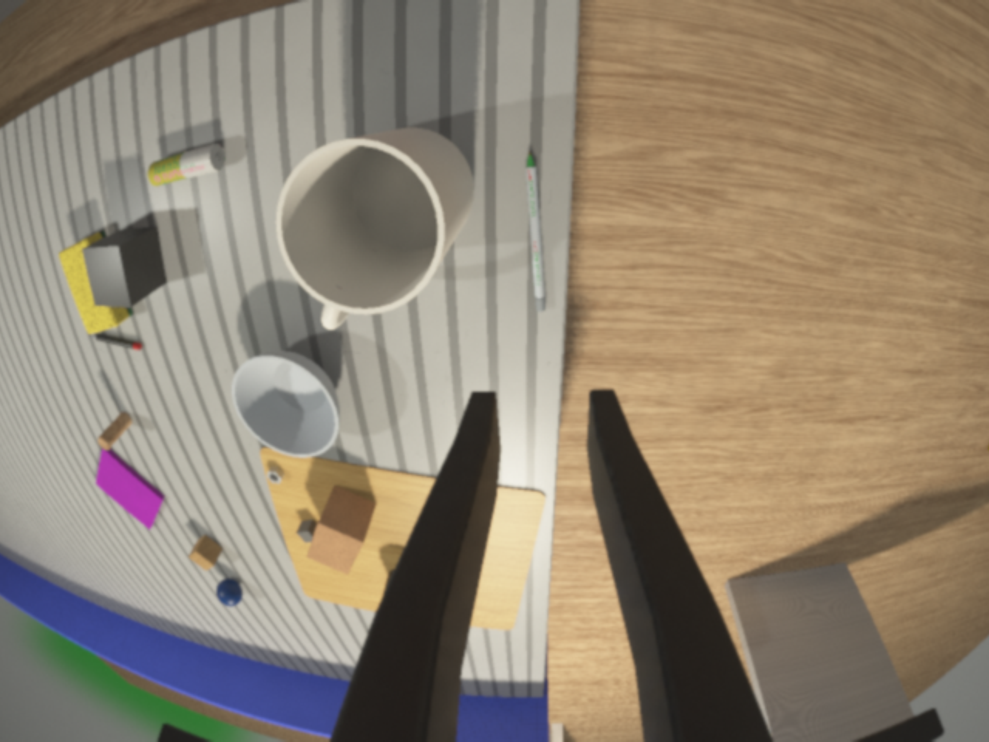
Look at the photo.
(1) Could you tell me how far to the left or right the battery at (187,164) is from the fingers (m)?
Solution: 0.262 left
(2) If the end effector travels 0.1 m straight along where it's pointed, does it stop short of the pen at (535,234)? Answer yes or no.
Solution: Yes
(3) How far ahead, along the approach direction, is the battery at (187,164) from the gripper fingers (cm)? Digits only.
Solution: 20.1
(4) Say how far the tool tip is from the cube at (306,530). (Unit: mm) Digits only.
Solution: 446
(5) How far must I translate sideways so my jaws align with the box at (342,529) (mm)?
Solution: 191 left
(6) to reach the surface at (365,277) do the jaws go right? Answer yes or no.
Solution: No
